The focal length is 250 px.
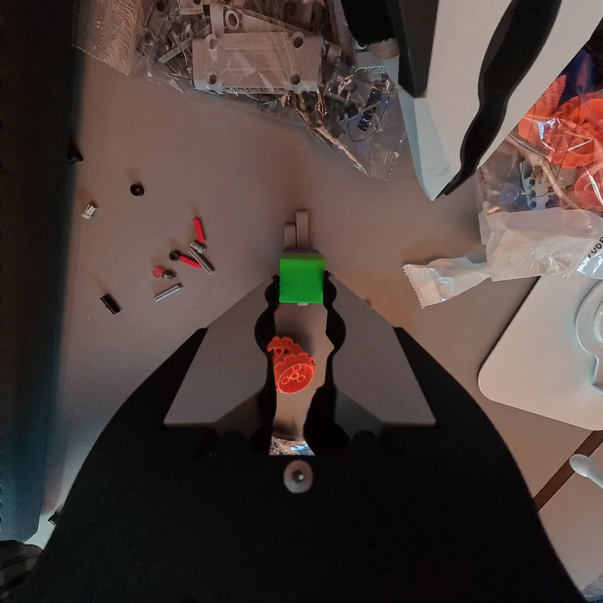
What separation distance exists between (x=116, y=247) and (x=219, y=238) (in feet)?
0.25

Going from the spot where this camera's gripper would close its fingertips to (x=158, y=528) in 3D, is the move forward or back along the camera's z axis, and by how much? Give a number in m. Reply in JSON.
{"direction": "back", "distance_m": 0.110}

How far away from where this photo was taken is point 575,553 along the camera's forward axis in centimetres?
32.0

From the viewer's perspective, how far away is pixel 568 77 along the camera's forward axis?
148 mm

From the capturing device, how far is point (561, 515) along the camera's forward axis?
0.973 feet

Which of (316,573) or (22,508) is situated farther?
(22,508)

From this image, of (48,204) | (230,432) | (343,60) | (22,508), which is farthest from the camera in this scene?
(22,508)

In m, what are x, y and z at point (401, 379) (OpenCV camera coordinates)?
(0.029, 0.023, 0.074)

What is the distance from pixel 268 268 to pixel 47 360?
0.20 meters

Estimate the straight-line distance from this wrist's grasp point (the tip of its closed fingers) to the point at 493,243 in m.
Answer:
0.12

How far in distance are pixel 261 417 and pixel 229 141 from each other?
174mm

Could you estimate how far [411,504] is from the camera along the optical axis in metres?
0.05

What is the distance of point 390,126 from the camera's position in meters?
0.17

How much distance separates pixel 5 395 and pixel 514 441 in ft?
1.51

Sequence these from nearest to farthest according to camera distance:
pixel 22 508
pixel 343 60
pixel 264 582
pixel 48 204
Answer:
1. pixel 264 582
2. pixel 343 60
3. pixel 48 204
4. pixel 22 508

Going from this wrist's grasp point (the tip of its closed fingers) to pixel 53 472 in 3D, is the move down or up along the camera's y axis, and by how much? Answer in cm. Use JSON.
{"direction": "down", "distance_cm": 18.6}

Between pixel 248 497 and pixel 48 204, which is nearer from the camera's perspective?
pixel 248 497

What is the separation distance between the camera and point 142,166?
0.566 feet

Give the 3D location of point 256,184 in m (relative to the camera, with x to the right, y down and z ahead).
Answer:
(-0.032, -0.083, 0.178)

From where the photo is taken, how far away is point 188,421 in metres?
0.06

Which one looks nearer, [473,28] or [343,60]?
[473,28]

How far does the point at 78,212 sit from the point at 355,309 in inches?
8.16

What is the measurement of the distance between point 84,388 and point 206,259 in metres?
0.17

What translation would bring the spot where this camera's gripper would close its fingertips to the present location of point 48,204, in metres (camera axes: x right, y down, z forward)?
(-0.166, -0.048, 0.013)

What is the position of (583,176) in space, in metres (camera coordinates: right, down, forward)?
(0.181, -0.080, 0.162)

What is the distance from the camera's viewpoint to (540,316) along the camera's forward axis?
21.2cm

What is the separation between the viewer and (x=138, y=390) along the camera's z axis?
71mm
